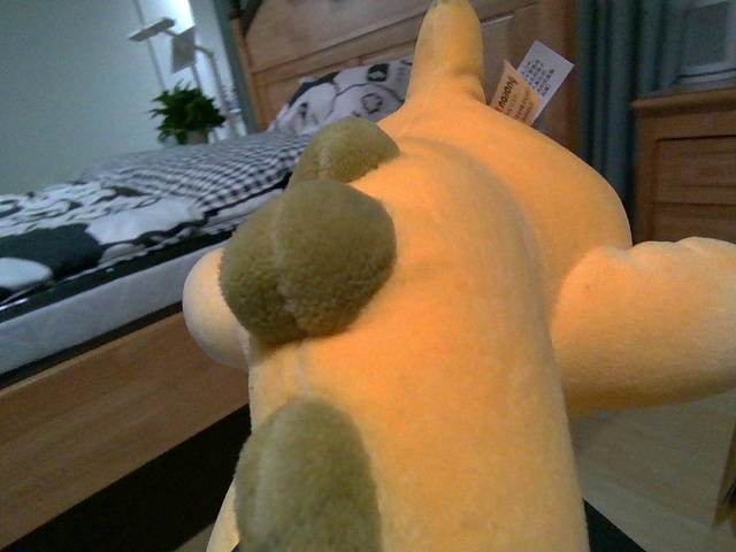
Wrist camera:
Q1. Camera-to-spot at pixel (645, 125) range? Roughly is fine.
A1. Approx. 1118 millimeters.

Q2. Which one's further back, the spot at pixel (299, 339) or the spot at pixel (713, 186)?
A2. The spot at pixel (713, 186).

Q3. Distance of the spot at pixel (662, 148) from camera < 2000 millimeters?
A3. Yes.

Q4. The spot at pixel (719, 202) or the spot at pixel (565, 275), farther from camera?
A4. The spot at pixel (719, 202).

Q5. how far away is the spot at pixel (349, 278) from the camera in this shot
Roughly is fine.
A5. Approx. 64 millimeters.

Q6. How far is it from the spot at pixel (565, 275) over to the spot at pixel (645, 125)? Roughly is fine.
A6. Approx. 1248 millimeters.

